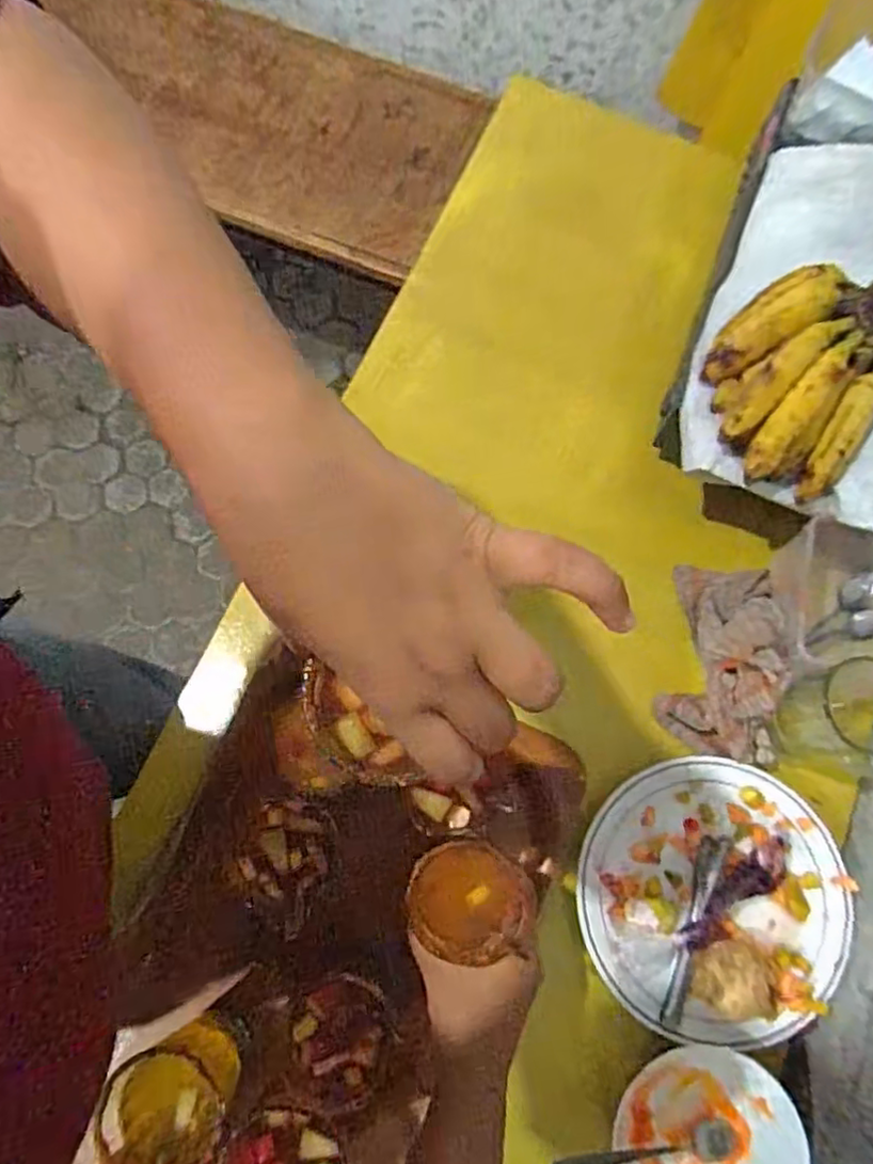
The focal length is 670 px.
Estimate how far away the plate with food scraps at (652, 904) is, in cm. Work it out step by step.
Edges: (715, 757), (715, 1046)
Real size ≈ 23.9 cm
Size in the image = 1046 - 757 = 289 px
Distance from the camera = focal length × real size / size in the image = 670 × 23.9 / 289 = 55.4 cm
